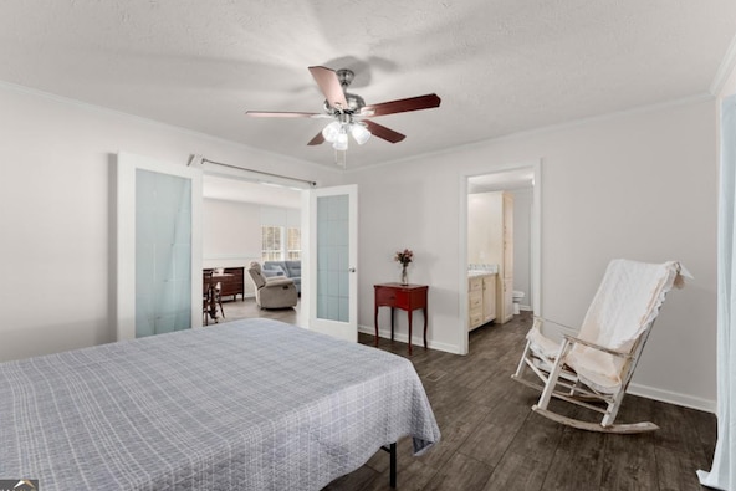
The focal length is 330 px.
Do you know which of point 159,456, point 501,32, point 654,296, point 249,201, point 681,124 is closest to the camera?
point 159,456

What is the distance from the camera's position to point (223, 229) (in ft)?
25.9

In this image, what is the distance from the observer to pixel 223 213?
788 cm

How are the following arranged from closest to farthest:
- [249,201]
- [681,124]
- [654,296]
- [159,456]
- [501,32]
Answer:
[159,456]
[501,32]
[654,296]
[681,124]
[249,201]

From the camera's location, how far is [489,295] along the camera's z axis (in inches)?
206

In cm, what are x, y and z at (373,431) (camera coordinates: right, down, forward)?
(2, 84, 149)

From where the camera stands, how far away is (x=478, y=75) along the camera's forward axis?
7.31 ft

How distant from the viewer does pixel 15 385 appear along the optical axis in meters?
1.40

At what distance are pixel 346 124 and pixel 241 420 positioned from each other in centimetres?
178

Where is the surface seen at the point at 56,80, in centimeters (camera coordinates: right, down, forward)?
(-221, -117, 221)

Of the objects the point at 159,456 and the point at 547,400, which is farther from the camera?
the point at 547,400

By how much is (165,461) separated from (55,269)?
2.47 m

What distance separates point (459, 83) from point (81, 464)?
272 centimetres

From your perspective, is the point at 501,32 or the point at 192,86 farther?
the point at 192,86

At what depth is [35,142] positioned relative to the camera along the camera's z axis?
2.39 m

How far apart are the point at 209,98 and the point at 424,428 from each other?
2.74 meters

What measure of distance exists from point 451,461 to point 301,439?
1.20 m

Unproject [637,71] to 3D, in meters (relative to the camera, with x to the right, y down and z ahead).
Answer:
(1.78, -1.16, 2.22)

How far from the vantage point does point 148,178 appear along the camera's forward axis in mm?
2858

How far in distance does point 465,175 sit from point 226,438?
351cm

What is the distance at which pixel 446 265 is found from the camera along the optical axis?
13.2 feet

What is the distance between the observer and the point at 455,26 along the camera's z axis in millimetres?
1718

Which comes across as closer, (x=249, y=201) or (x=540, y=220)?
(x=540, y=220)
